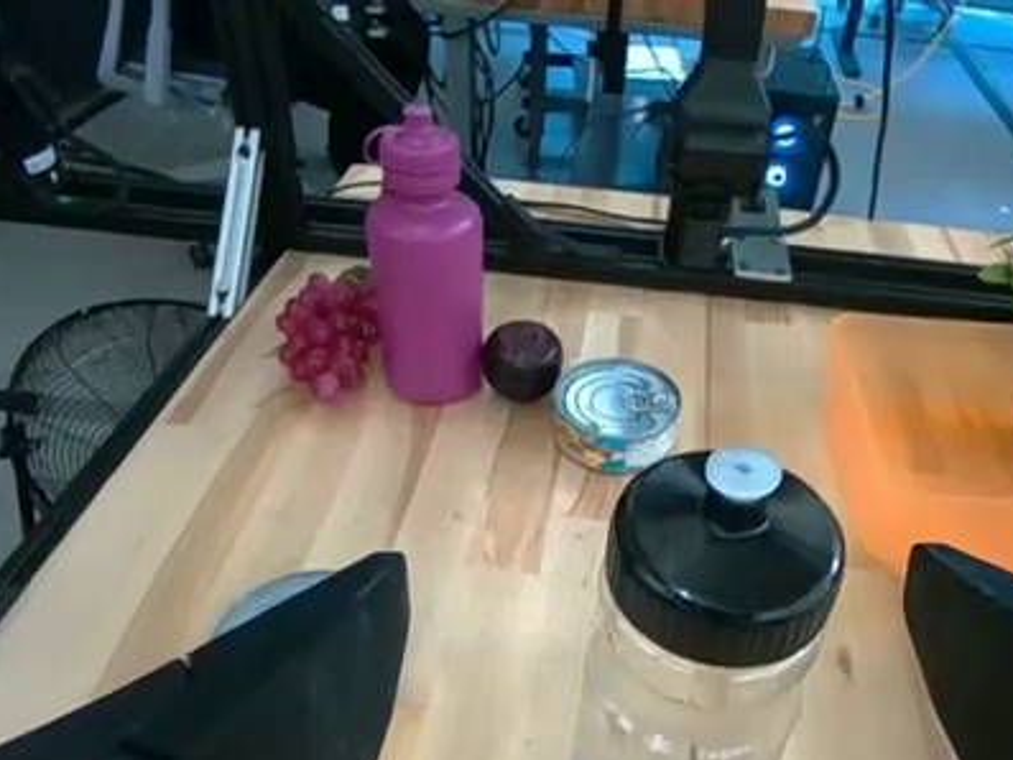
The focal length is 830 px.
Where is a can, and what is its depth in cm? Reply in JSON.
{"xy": [616, 399], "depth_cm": 55.1}
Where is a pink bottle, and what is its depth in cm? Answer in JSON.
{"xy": [424, 225], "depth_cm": 50.3}
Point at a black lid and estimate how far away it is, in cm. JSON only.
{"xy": [723, 572], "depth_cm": 21.7}
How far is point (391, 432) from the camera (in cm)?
56.1
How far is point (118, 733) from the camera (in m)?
0.06
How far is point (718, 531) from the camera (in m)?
0.22
